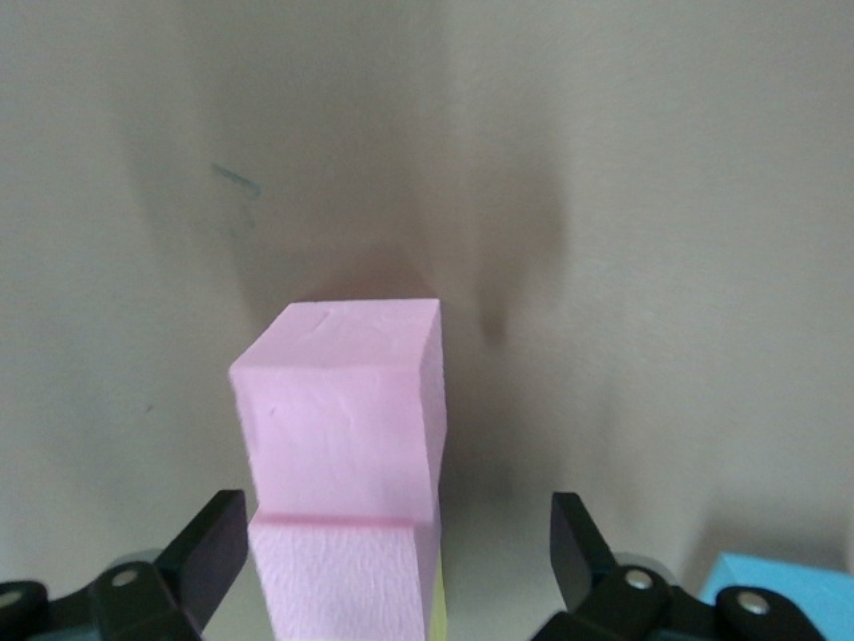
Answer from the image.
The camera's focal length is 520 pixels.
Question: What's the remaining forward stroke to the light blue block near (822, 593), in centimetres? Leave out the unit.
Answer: 5.7

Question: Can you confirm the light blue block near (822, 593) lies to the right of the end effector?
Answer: yes

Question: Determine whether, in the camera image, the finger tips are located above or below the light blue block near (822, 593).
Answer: above

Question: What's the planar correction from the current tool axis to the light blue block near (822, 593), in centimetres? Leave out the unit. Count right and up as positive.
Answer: 18.2, -6.0

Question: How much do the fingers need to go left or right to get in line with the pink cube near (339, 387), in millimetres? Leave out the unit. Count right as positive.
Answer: -18

